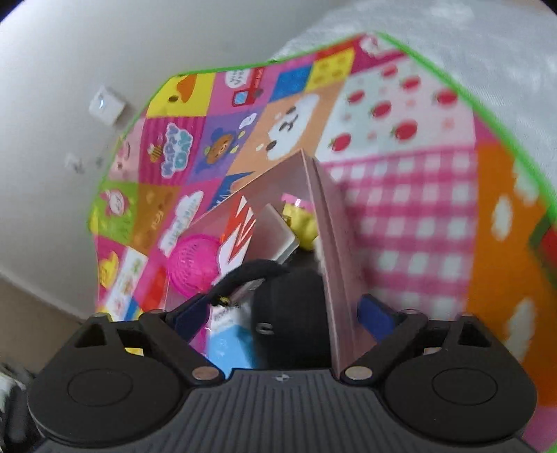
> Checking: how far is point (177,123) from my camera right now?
It's 619 mm away.
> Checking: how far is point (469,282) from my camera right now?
It's 131 mm away.
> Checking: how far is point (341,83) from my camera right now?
It's 357 mm away.
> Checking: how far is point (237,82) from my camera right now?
It's 581 mm away.
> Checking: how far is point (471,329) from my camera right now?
It's 68 mm away.
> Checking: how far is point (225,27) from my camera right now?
It's 814 mm away.
